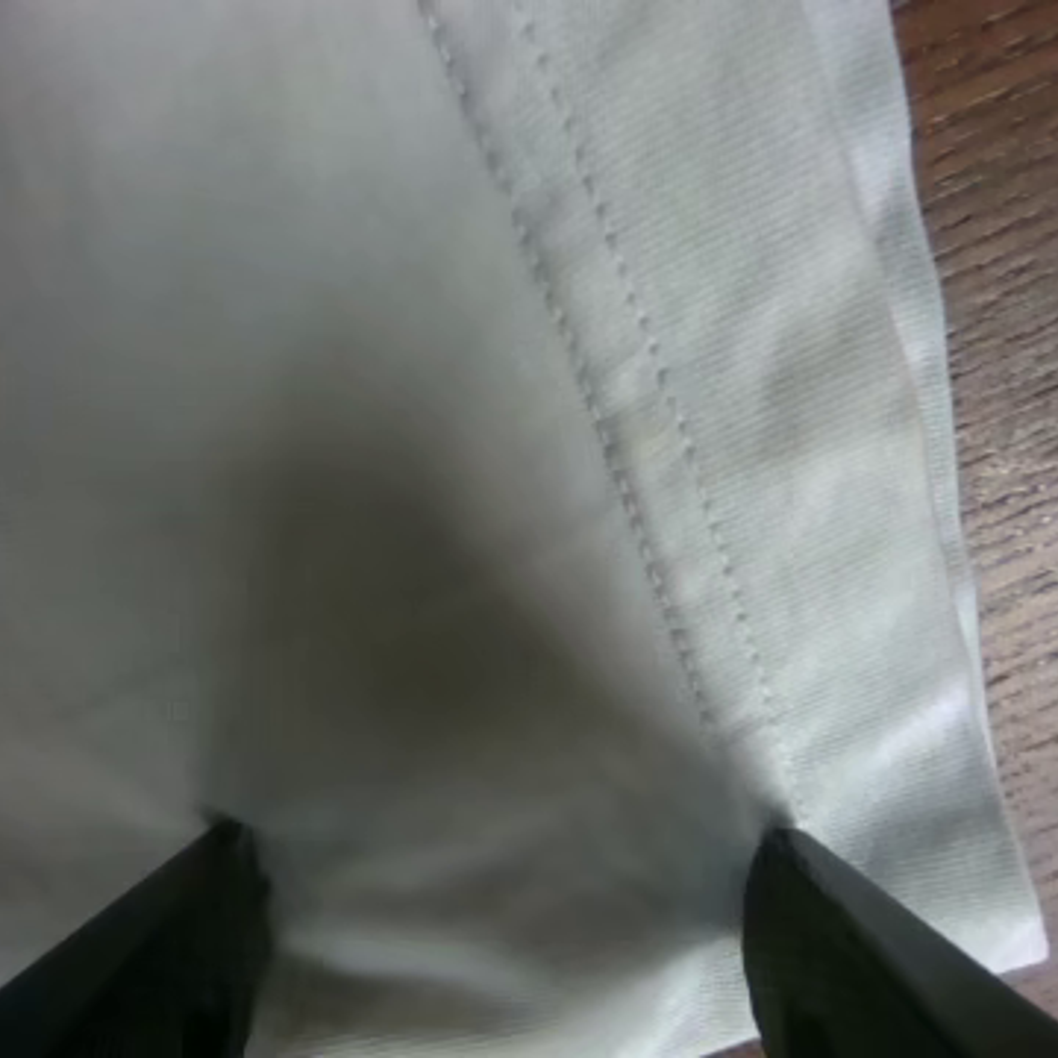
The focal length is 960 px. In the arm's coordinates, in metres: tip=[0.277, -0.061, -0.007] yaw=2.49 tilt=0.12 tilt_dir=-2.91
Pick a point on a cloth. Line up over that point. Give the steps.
Cloth: at (260, 392)
Going straight down, the gripper lands at: (500, 871)
Offset right in the picture ≈ -0.021 m
Offset up in the picture ≈ 0.048 m
Picture right, in the arm's axes = (cos(yaw), sin(yaw)) = (cos(2.49), sin(2.49)) = (-0.795, 0.606)
Picture up, in the arm's axes = (-sin(yaw), cos(yaw)) = (-0.606, -0.795)
Move = offset right × picture right + offset up × picture up = -0.021 × (-0.795, 0.606) + 0.048 × (-0.606, -0.795) = (-0.012, -0.051) m
New position = tip + move = (0.277, -0.061) + (-0.012, -0.051) = (0.265, -0.112) m
Distance to move = √((-0.012)² + (-0.051)²) = 0.052 m
Lined up to begin with (within 0.02 m)? 0.052 ≥ 0.02, so no
